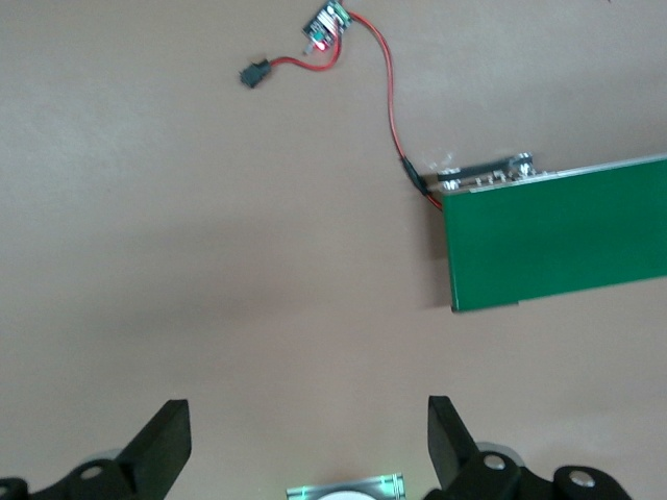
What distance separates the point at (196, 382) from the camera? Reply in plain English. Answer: I'd estimate 23.9 inches.
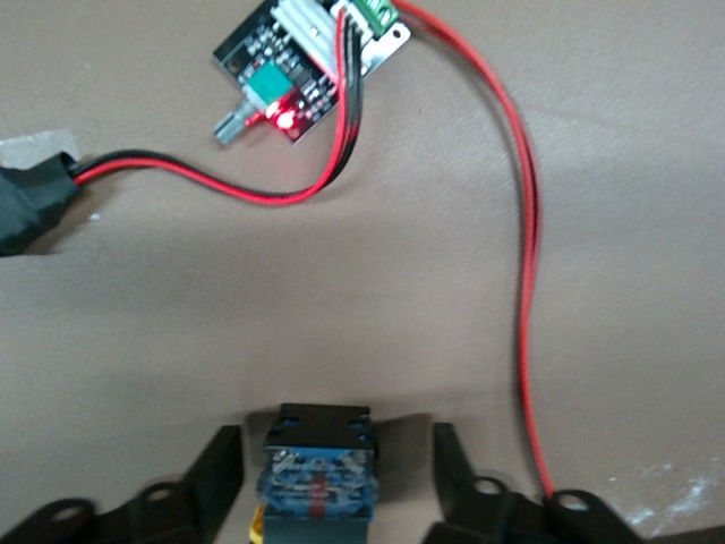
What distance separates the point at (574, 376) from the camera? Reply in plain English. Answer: I'd estimate 6.4 inches.
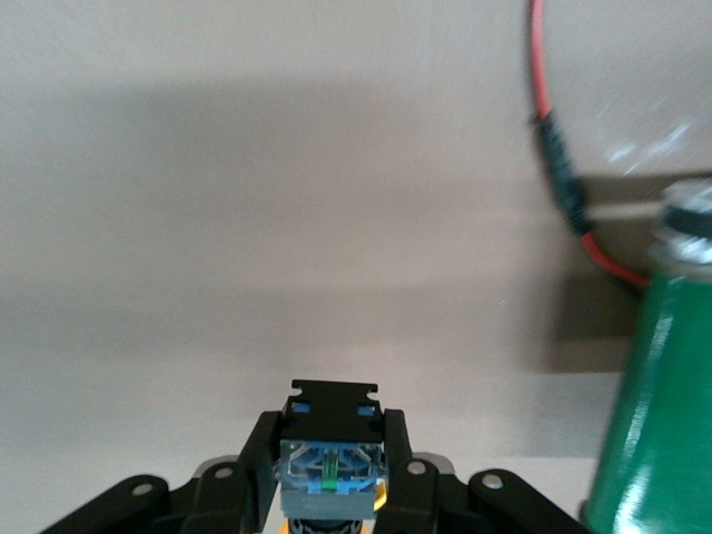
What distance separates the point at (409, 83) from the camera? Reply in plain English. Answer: I'd estimate 7.2 inches.
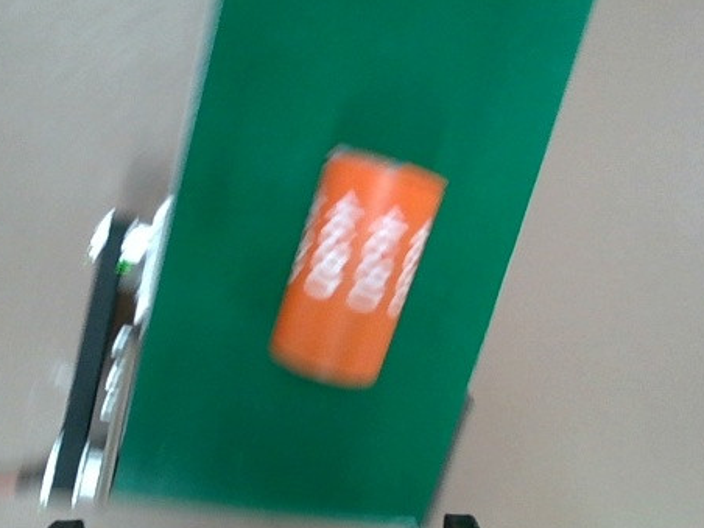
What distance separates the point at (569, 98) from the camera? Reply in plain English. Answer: I'd estimate 13.8 inches.
